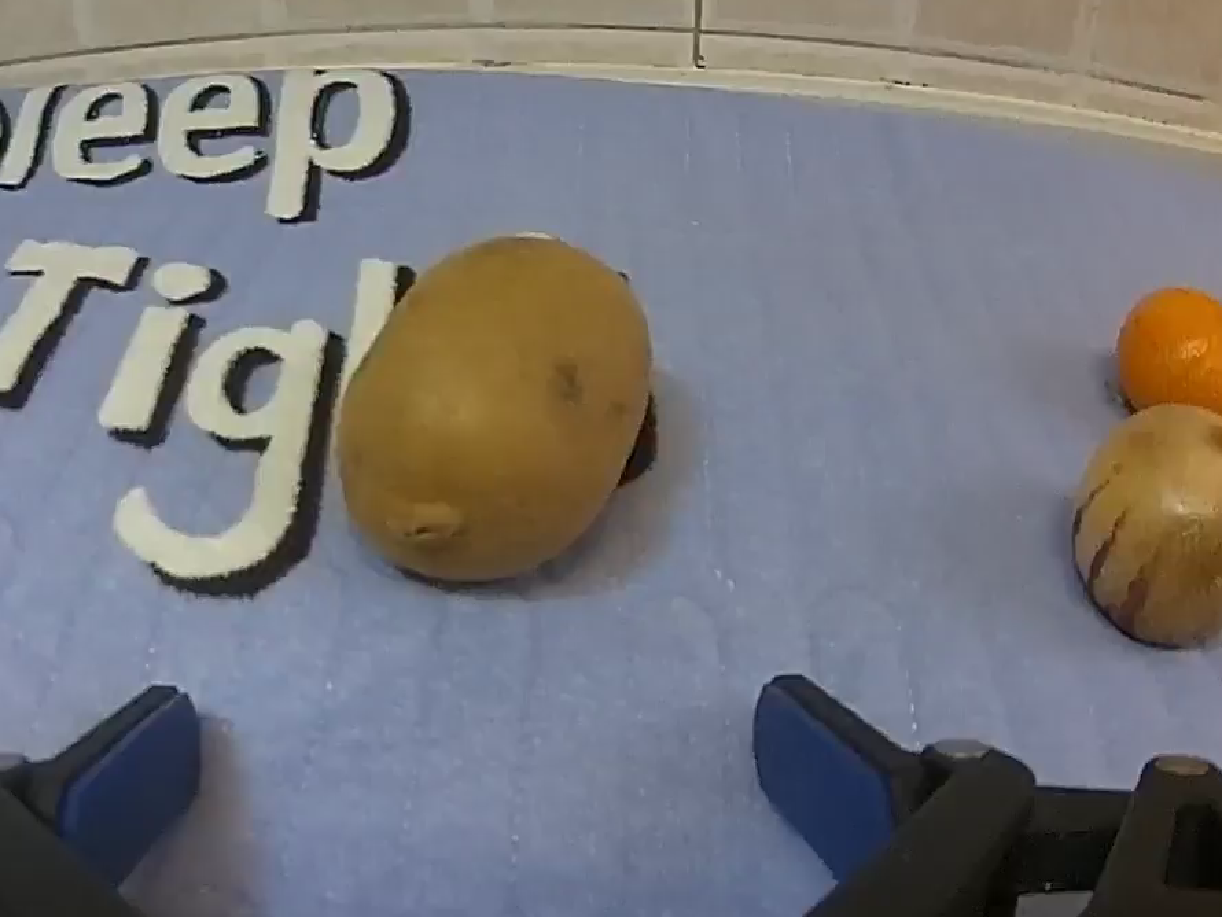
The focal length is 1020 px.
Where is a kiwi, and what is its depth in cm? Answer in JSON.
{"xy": [490, 413], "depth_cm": 15.4}
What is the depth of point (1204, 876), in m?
0.071
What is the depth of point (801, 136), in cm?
30.3
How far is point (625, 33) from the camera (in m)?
0.331
